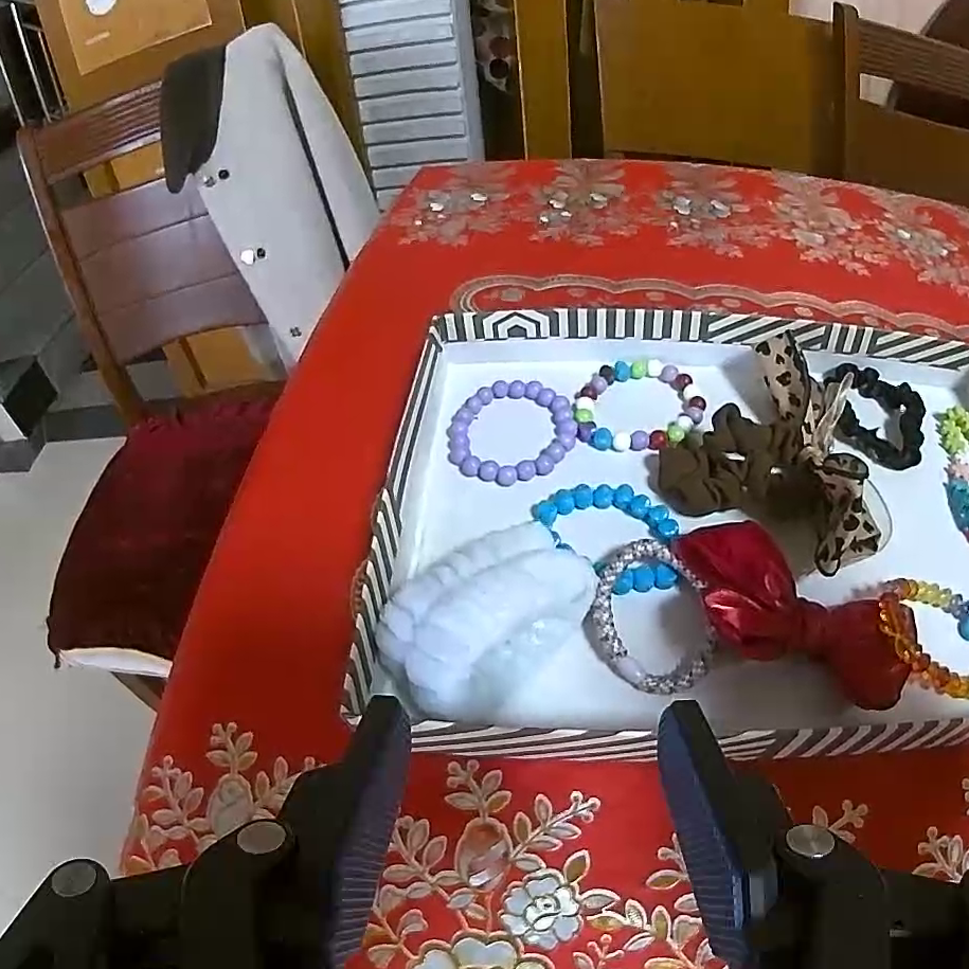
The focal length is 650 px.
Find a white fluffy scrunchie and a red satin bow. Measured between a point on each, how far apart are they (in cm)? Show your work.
White fluffy scrunchie: at (465, 631), depth ≈ 21.5 cm
Red satin bow: at (753, 603), depth ≈ 23.6 cm
Difference in the image plane ≈ 10.6 cm
Depth difference = 23.6 - 21.5 = 2.1 cm
Distance = sqrt(difference in the image plane^2 + depth difference^2) = sqrt(10.6^2 + 2.1^2) = 10.8 cm
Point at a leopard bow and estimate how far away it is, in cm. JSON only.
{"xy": [847, 536], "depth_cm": 23.8}
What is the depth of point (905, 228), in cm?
47.2
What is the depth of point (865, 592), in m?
0.263
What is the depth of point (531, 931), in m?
0.198
